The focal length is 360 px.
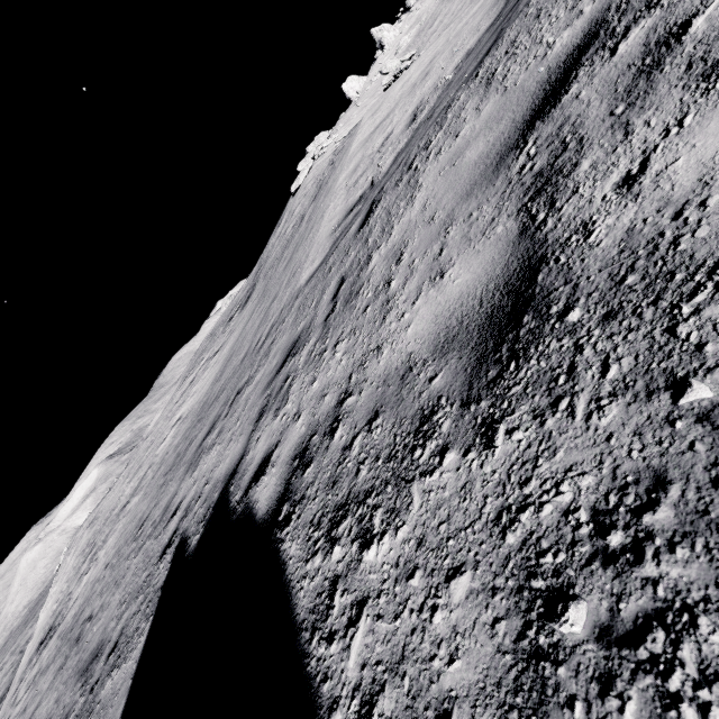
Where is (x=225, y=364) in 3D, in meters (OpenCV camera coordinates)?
(-5.15, 0.19, 13.79)

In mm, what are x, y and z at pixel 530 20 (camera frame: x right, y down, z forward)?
(1509, -2983, 3166)

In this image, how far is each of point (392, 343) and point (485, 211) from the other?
1.03m

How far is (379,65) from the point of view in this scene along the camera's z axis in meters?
42.4

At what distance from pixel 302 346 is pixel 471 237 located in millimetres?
2859

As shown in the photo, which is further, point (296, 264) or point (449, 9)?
point (449, 9)

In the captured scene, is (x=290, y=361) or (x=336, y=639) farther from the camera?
(x=290, y=361)

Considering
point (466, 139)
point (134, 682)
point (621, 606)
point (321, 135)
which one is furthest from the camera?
point (321, 135)

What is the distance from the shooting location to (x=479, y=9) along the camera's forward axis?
29.8ft

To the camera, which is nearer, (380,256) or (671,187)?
(671,187)

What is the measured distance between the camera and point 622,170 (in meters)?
1.48

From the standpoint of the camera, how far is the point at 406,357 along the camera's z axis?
227 centimetres

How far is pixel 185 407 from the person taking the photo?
744 inches

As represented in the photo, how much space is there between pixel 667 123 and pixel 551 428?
4.29 ft

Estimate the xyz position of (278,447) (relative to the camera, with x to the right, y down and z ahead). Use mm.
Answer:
(-811, 878, 3580)

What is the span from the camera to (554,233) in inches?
65.2

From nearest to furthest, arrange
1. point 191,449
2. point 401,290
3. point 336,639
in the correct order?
point 336,639, point 401,290, point 191,449

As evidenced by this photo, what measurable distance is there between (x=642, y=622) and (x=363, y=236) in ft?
15.0

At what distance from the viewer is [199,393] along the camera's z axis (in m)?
17.5

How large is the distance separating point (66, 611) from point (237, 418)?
1699cm

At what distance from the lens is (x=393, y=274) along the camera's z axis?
3.12 meters

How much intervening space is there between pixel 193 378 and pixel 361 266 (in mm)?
21399

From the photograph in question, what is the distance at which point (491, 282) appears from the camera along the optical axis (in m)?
1.89
